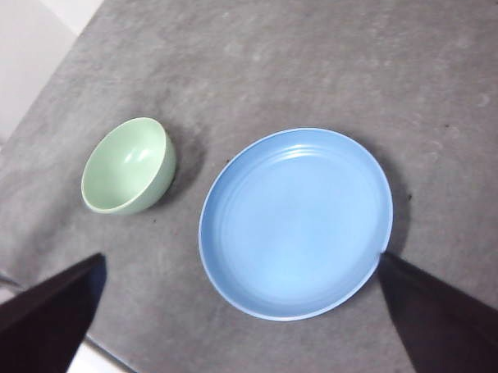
Question: right of the claw: the blue plate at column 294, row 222?
Answer: Yes

Question: How far does the arm still need to advance before the fingertips are even with the blue plate?
Answer: ~231mm

